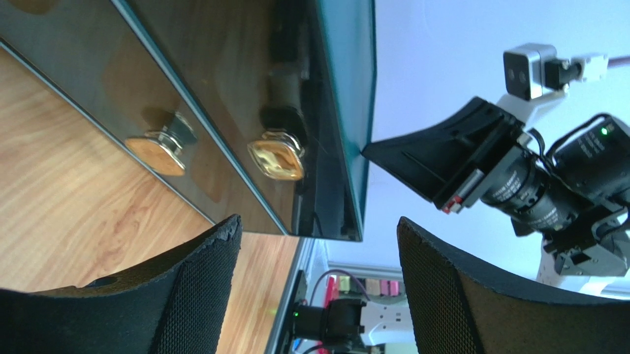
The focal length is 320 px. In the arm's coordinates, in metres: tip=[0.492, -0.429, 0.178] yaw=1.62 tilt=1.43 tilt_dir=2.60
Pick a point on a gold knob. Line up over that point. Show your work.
Gold knob: at (276, 151)
Where the gripper would land: (64, 215)
Gap right in the picture ~ 0.020 m
Gap up in the picture ~ 0.037 m
Picture right, in the arm's axes = (cos(yaw), sin(yaw)) = (cos(1.62), sin(1.62)) = (-0.049, 0.999)
Picture up, in the arm's axes = (-sin(yaw), cos(yaw)) = (-0.999, -0.049)
Move = gap right * picture right + gap up * picture up = 0.020 * (-0.049, 0.999) + 0.037 * (-0.999, -0.049) = (-0.038, 0.018) m
New position = tip + move = (0.492, -0.429) + (-0.038, 0.018) = (0.454, -0.411) m
Length of the move = sqrt((-0.038)**2 + 0.018**2) = 0.042 m
Lined up before moving (within 0.02 m)? 0.042 >= 0.02, so no
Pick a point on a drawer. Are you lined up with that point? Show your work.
Drawer: at (71, 37)
Where the gripper would land: (64, 215)
Gap right in the picture ~ -0.044 m, ignoring height (the point only appears right of the landing spot because of the viewpoint)
Gap up in the picture ~ 0.079 m
Picture right, in the arm's axes = (cos(yaw), sin(yaw)) = (cos(1.62), sin(1.62)) = (-0.049, 0.999)
Picture up, in the arm's axes = (-sin(yaw), cos(yaw)) = (-0.999, -0.049)
Move = gap right * picture right + gap up * picture up = -0.044 * (-0.049, 0.999) + 0.079 * (-0.999, -0.049) = (-0.077, -0.048) m
New position = tip + move = (0.492, -0.429) + (-0.077, -0.048) = (0.415, -0.477) m
Length of the move = sqrt((-0.077)**2 + (-0.048)**2) = 0.091 m
Lined up (within 0.02 m)? 0.091 >= 0.02, so no
